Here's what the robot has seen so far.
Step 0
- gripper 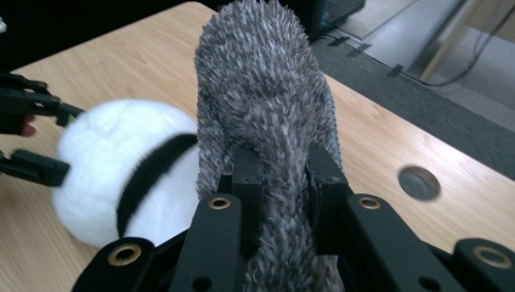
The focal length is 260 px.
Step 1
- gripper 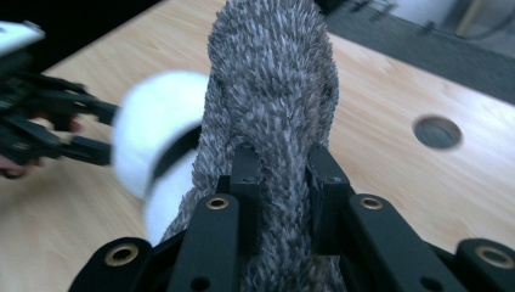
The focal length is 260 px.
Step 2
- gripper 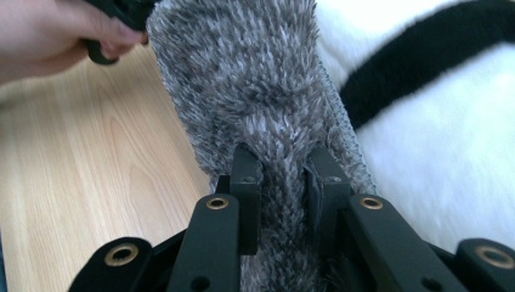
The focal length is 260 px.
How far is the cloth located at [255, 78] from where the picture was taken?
approximately 83 mm
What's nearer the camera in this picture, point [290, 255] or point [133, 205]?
point [290, 255]
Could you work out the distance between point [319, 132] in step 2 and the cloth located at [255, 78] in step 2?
approximately 29 mm
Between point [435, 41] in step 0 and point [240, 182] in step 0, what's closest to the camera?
point [240, 182] in step 0
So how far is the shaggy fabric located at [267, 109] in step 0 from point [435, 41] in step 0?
approximately 1679 mm
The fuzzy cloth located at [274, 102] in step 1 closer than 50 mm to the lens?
no
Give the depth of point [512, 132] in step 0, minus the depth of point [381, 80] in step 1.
873 mm
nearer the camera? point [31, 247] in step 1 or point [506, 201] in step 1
point [506, 201] in step 1
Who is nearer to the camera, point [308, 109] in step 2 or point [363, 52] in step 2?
point [308, 109] in step 2
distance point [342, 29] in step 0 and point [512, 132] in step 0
approximately 1051 mm
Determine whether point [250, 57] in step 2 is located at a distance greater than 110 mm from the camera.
no
